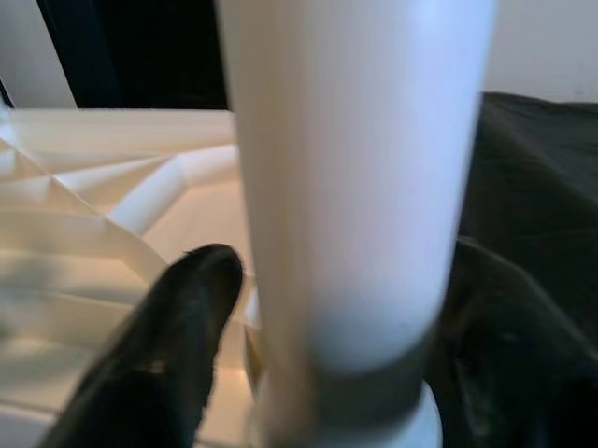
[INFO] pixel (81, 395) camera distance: 61 mm
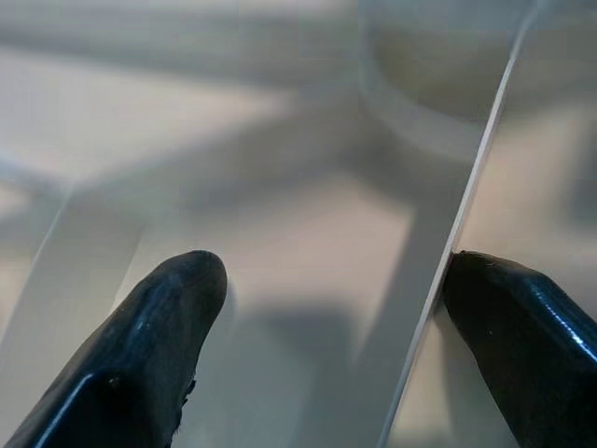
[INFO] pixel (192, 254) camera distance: 93 mm
